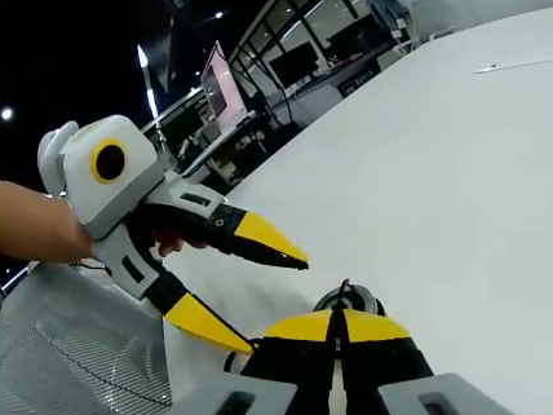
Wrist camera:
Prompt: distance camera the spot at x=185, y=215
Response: It's roughly 18.9 cm from the lens.

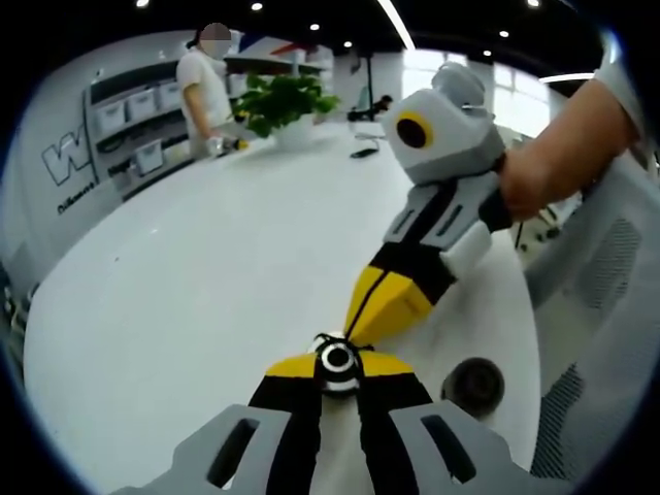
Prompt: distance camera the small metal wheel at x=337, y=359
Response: It's roughly 12.2 cm from the lens.

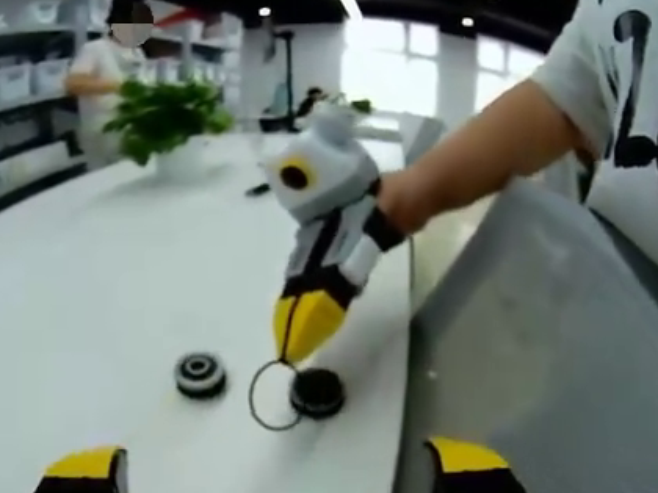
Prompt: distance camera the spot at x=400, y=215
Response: It's roughly 29.5 cm from the lens.

